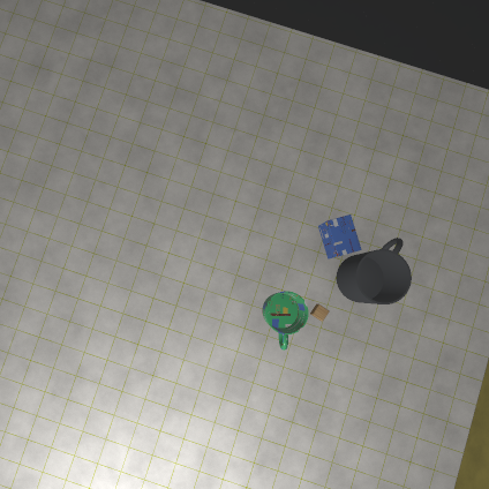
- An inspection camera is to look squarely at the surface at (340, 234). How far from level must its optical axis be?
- 90 deg
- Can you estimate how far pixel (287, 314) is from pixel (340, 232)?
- 172 millimetres
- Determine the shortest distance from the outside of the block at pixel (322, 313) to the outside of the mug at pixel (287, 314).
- 19 millimetres
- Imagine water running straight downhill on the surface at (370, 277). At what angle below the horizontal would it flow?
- 0 deg
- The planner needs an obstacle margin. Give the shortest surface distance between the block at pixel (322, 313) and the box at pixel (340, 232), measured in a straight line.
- 84 millimetres
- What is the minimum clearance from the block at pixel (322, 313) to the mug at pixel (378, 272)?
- 42 millimetres
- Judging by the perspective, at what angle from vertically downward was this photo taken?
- 8 deg
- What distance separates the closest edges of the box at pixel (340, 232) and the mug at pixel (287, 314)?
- 93 millimetres
